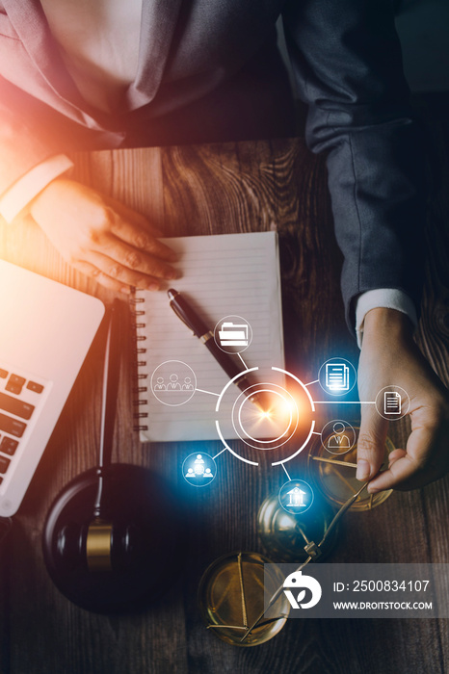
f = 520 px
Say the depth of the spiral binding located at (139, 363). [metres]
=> 0.512 metres
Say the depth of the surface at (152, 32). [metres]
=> 0.478 metres
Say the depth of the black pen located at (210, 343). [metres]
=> 0.504 metres
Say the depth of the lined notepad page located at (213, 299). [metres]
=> 0.516 metres
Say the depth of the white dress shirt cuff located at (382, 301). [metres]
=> 0.497 metres
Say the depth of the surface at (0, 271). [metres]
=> 0.525 metres
